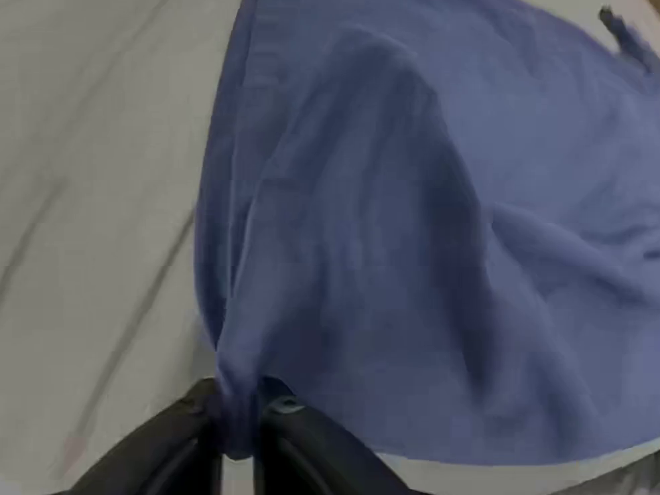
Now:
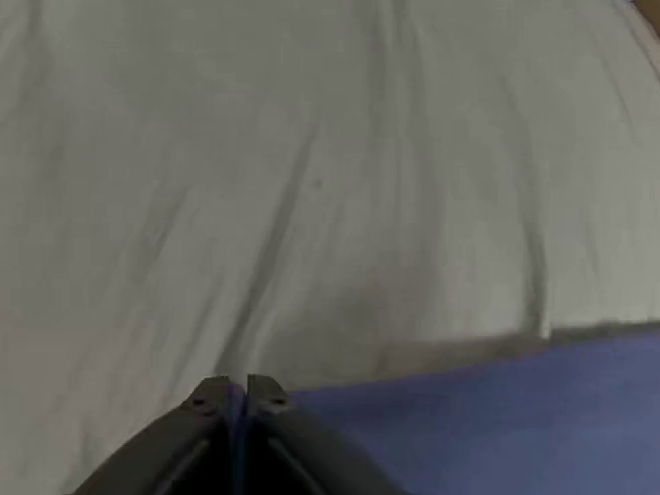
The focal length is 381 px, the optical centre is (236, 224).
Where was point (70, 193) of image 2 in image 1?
out of view
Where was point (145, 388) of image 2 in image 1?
out of view
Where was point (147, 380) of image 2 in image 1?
out of view
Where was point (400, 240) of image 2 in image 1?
out of view
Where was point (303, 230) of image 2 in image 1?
out of view
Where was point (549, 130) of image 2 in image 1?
out of view
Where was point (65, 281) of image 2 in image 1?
out of view
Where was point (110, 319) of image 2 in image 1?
out of view
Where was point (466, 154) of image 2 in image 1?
out of view
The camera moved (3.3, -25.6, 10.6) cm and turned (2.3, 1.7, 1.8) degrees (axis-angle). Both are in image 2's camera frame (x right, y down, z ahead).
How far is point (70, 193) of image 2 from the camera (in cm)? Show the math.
In image 1: out of view, so can't triangulate
Depth by eye ≈ 15.1 cm
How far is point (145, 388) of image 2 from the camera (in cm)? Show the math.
In image 1: out of view, so can't triangulate
Depth by eye ≈ 12.5 cm
